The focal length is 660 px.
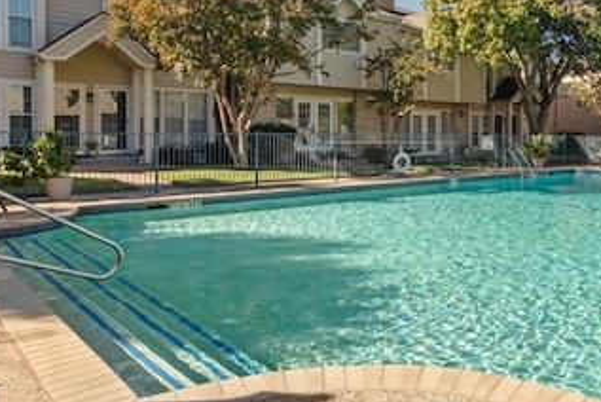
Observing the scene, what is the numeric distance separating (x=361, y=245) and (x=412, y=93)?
52.0 feet

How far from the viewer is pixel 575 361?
5.53 metres

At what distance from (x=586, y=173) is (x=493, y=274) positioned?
60.9 ft

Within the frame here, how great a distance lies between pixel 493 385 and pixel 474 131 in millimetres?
29728

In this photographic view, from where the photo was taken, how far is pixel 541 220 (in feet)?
43.7

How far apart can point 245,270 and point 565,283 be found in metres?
4.22

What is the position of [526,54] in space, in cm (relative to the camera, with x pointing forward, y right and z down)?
(2566, 912, -595)

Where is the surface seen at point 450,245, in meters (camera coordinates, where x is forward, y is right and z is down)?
(10.71, 2.47, 0.73)

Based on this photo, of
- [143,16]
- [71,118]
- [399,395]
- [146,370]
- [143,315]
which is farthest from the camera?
[71,118]

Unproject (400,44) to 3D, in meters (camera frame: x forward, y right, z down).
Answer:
(28.00, 4.34, -6.73)

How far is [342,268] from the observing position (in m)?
9.13

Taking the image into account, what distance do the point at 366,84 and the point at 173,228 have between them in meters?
15.6

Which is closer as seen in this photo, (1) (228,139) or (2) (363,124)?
(1) (228,139)

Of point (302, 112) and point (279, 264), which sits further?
point (302, 112)

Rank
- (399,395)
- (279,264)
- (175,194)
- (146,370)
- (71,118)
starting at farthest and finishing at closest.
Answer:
(71,118), (175,194), (279,264), (146,370), (399,395)

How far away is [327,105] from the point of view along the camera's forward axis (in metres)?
26.8

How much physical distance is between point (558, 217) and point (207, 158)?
11808 millimetres

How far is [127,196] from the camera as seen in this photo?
15329 mm

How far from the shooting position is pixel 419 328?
6.55 metres

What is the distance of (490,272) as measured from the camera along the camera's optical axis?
28.7ft

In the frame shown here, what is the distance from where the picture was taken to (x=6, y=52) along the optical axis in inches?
825

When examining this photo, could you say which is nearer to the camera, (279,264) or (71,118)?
(279,264)

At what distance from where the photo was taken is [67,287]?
8.39m
